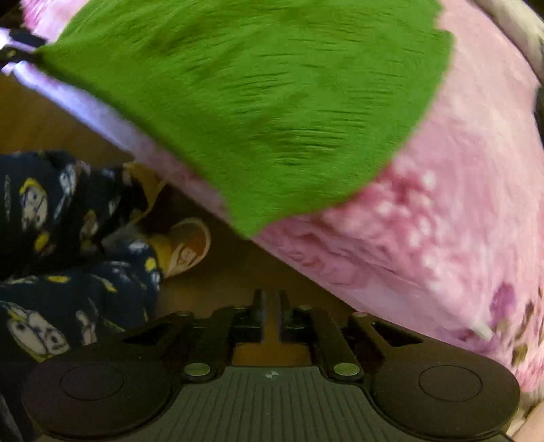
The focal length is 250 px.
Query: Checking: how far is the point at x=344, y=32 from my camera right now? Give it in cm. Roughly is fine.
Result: 20 cm.
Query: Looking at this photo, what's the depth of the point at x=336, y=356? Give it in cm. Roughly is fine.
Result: 6 cm.
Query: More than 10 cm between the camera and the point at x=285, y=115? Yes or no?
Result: Yes.
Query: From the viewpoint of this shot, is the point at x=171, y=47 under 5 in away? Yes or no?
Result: No.
